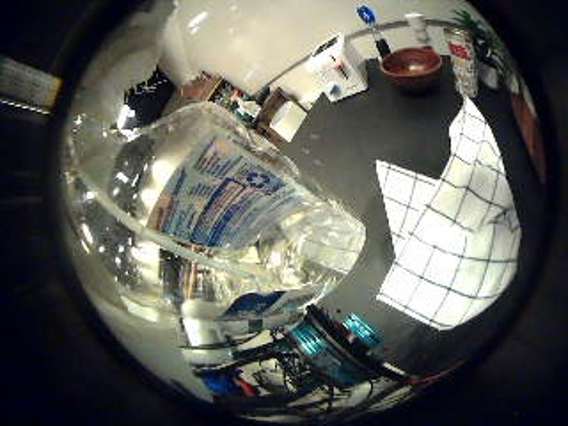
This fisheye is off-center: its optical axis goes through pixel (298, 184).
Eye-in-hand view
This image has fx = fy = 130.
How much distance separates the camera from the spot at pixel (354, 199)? roughly 29.1 centimeters
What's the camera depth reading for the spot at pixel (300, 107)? roughly 126.0 centimeters
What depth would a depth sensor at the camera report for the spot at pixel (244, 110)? roughly 101.6 centimeters
